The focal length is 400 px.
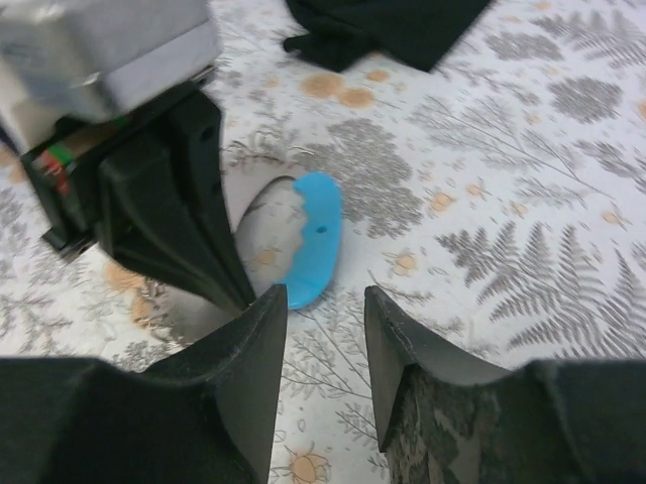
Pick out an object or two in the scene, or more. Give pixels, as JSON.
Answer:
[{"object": "keyring", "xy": [313, 242]}]

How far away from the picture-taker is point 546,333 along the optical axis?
8.64 inches

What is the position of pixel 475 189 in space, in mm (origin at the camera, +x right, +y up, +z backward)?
(108, 41, -284)

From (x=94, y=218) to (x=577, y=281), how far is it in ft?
0.849

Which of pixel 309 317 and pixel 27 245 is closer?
pixel 309 317

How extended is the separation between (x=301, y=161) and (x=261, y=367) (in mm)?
244

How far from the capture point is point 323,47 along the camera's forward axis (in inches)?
15.37

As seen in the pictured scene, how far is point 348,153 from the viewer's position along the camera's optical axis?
0.319 m

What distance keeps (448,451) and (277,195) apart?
10.26 inches

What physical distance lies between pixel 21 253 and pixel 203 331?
17.1cm

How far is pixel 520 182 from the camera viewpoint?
283 millimetres

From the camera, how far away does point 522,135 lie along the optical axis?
30.9 cm

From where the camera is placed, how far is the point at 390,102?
351 millimetres

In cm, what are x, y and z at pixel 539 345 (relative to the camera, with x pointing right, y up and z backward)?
(11.7, -5.5, -21.6)

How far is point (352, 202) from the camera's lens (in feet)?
0.950

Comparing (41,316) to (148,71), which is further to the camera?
(41,316)

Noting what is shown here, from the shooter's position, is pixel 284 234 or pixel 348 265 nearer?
pixel 348 265

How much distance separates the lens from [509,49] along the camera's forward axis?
14.86 inches
